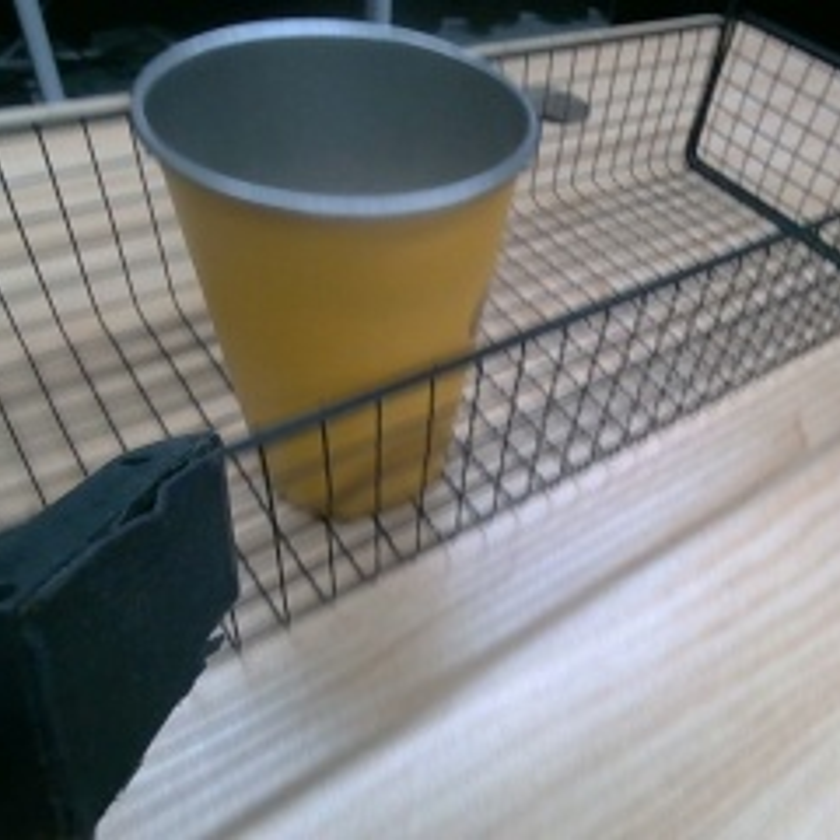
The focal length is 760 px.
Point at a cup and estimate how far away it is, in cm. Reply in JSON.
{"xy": [337, 134], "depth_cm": 20.7}
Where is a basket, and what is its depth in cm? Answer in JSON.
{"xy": [750, 190], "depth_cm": 40.3}
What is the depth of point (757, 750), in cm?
19.5
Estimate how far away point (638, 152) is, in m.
0.416
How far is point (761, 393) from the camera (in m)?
0.290
